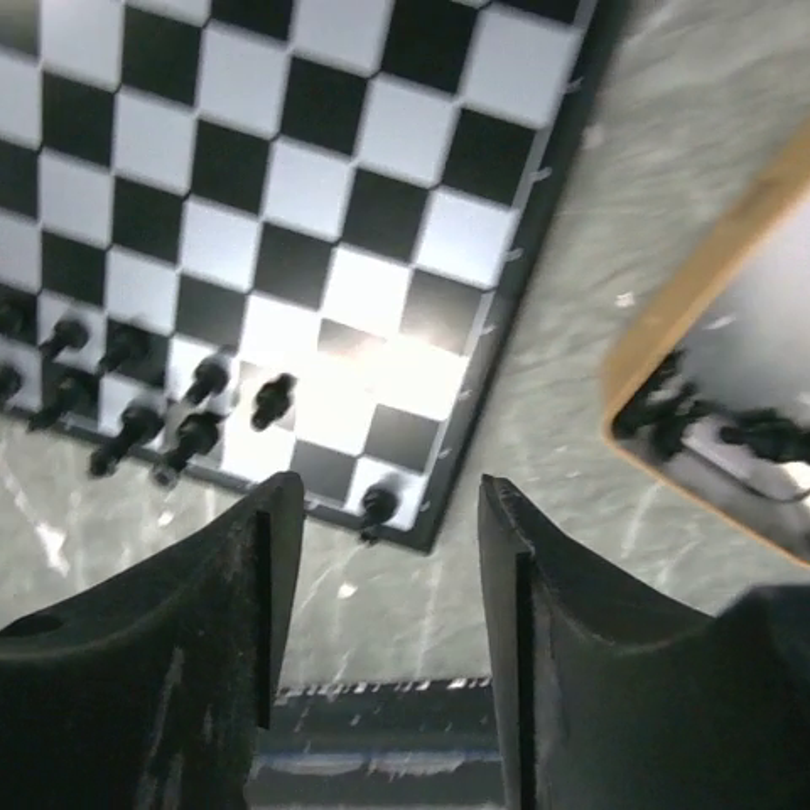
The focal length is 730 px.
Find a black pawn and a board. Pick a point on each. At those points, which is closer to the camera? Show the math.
Black pawn: at (144, 422), depth ≈ 34.1 cm
Board: at (243, 181), depth ≈ 28.6 cm
Comparison: 28.6 < 34.1
Closer: board
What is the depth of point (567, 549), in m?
0.101
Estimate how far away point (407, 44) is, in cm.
25.3
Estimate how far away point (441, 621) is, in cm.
40.4
